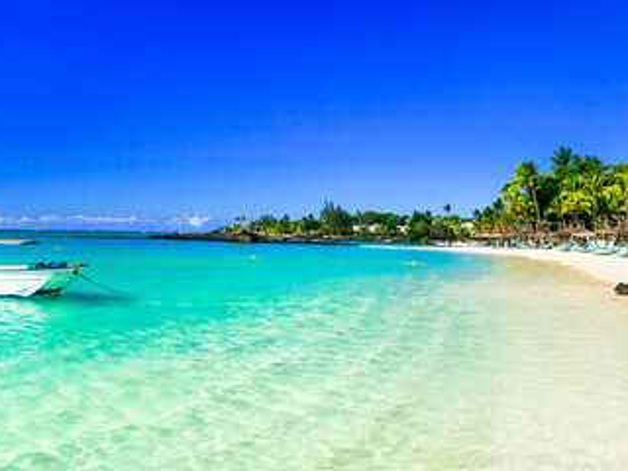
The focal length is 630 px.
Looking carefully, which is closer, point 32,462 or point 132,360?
point 32,462

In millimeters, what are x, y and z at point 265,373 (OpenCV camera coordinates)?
(-543, 1675, 7790)

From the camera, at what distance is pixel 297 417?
5.83 meters

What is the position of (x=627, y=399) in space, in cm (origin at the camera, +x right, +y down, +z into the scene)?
(297, 157, 556)

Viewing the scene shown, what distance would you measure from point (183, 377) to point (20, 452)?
2.52 metres

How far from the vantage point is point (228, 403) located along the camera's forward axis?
651 cm

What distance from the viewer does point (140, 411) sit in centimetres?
640

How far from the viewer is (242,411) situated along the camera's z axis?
6174 mm

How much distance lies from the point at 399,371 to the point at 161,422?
9.34ft

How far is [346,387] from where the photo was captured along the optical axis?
271 inches

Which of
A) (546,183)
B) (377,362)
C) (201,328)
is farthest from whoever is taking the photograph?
(546,183)

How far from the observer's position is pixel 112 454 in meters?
5.18

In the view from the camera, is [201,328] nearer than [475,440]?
No

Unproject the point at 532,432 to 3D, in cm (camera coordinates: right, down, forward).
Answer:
(177, 160, 485)

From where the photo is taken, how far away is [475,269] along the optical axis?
28.6 meters

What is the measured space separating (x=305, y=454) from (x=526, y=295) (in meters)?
12.4

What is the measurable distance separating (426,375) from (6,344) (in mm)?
7008

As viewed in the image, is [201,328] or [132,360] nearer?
[132,360]

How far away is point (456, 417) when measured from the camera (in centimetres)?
546

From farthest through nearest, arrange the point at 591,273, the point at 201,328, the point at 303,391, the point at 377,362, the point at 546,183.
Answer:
the point at 546,183
the point at 591,273
the point at 201,328
the point at 377,362
the point at 303,391

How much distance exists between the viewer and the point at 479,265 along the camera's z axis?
32.0 meters

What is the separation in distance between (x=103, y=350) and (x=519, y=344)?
20.4 feet

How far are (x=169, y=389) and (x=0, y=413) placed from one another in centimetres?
153
